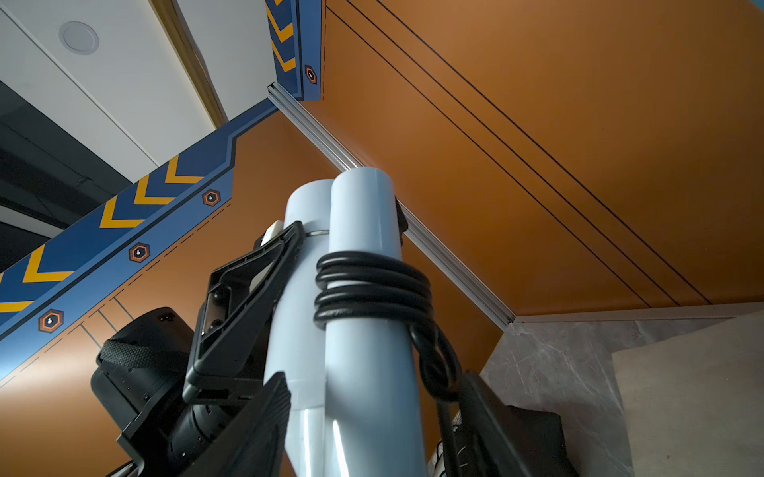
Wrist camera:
Prompt: What's the straight-line gap from fingertip to the slim handle at (367, 350) (cm)?
Response: 1.7 cm

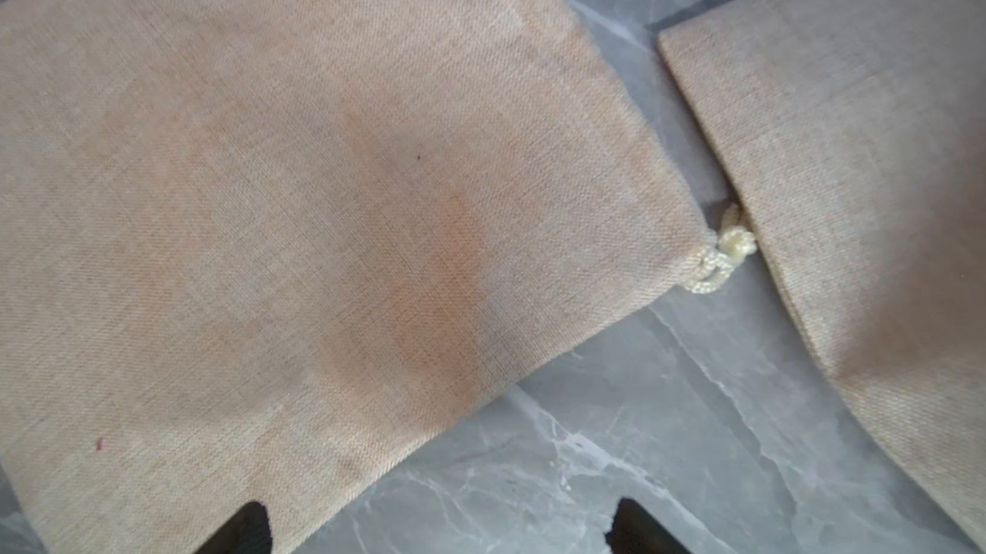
Prompt: What's the straight-line gap from fingertip to the flat pouch at (266, 224)?
[A] 10.5 cm [B] 22.0 cm
Response: [A] 10.5 cm

